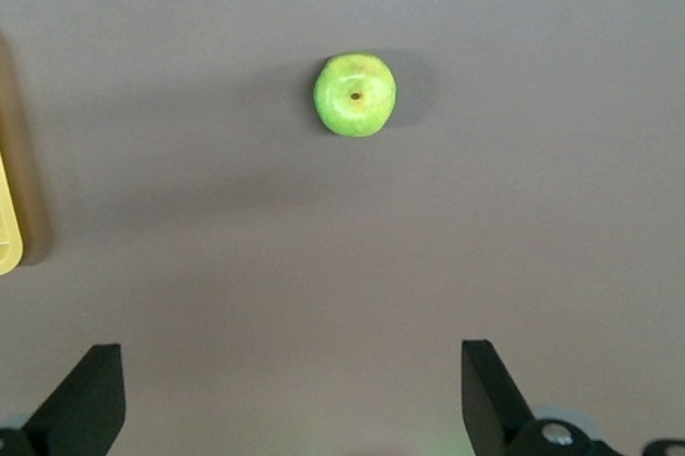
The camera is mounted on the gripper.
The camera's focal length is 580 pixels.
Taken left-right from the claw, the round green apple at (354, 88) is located 35 mm right.
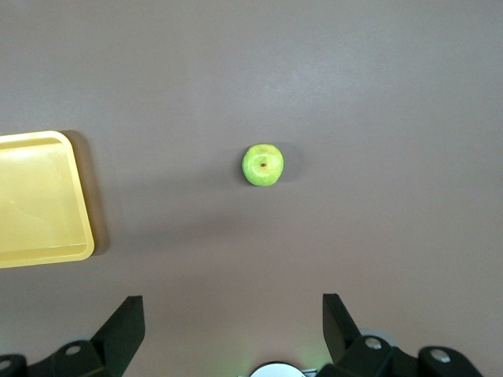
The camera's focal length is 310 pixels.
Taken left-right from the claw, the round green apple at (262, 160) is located 31 mm right.
